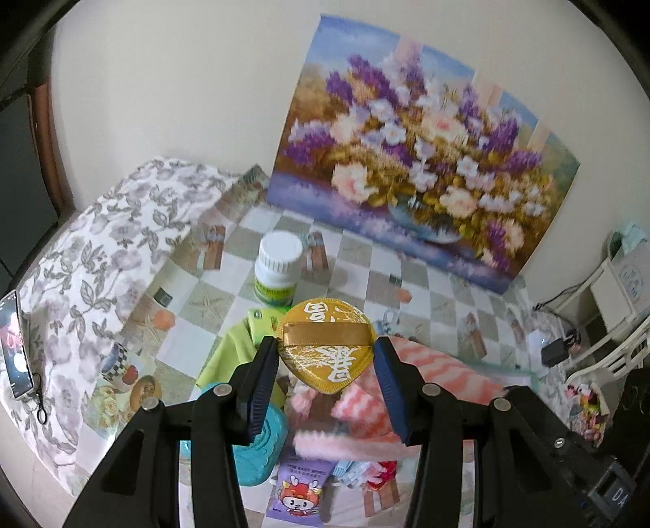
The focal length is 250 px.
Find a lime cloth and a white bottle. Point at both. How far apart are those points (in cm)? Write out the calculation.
Lime cloth: pixel (235, 349), depth ≈ 28.5 cm
White bottle: pixel (280, 248), depth ≈ 27.9 cm
Difference across the image ≈ 13.4 cm
Depth difference = 28.5 − 27.9 = 0.6 cm
Distance = √(difference across the image² + depth difference²) = √(13.4² + 0.6²) = 13.4 cm
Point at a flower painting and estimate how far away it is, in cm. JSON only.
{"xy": [402, 147], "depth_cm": 37.3}
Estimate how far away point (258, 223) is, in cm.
43.8
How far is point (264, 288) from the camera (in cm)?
30.5
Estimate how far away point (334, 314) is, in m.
0.130
